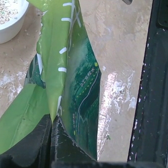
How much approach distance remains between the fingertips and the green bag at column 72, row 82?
5.1 centimetres or so.
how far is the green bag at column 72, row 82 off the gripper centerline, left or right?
Close to 1.7 centimetres to the right.
